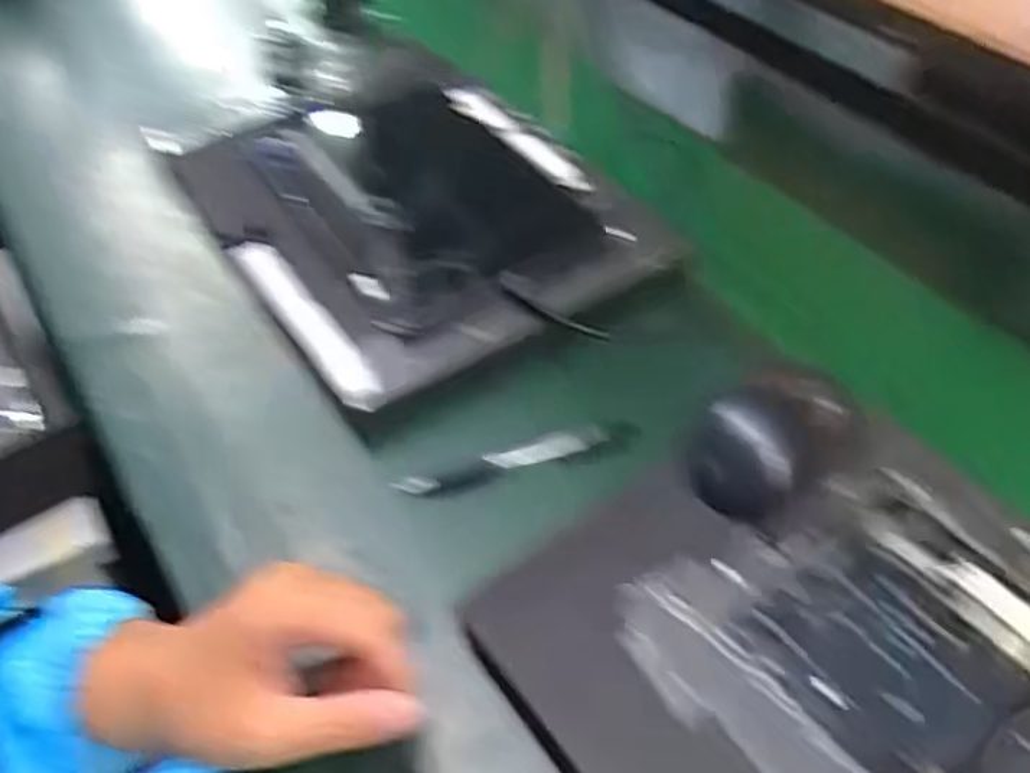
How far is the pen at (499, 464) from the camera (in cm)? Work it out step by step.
Edges: (396, 490), (638, 427)
Physical span across the line of sight ≈ 14.6 cm
Span in pixels = √((638 − 396)² + (490 − 427)²) = 250 px
Focal length ≈ 880 px
Depth = focal length × physical span ÷ span in pixels = 880 × 14.6 ÷ 250 = 51.4 cm
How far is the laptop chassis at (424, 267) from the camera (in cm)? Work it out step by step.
Edges: (171, 156), (678, 264)
Physical span across the line of sight ≈ 38.5 cm
Span in pixels = √((678 − 171)² + (264 − 156)²) = 518 px
Depth = focal length × physical span ÷ span in pixels = 880 × 38.5 ÷ 518 = 65.4 cm
